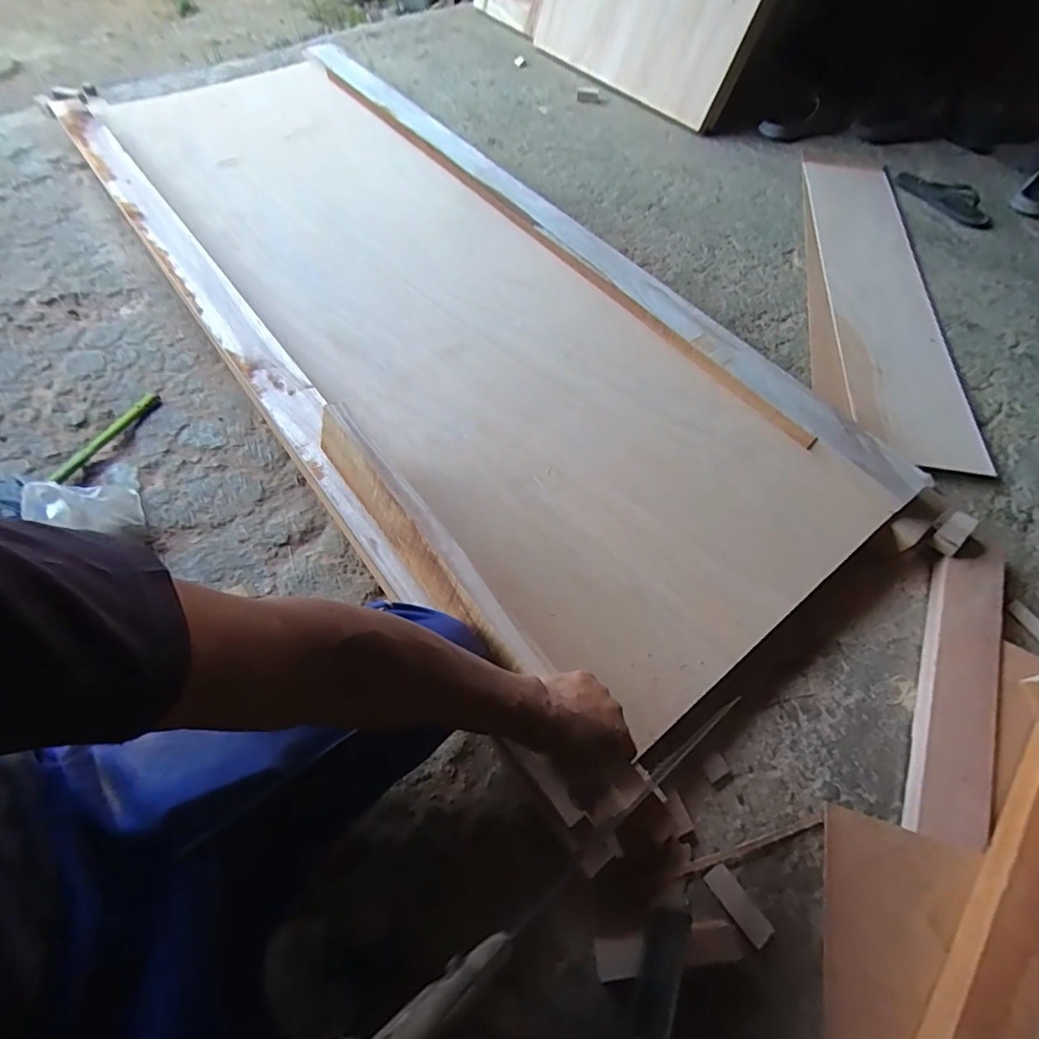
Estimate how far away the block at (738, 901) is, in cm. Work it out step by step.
Endpoints: (710, 868), (767, 942)
Real size ≈ 10.3 cm
Apparent size = √((767 - 710)² + (942 - 868)²) = 93 px
Focal length ≈ 510 px
Distance from the camera = focal length · real size / apparent size = 510 · 10.3 / 93 = 56.5 cm
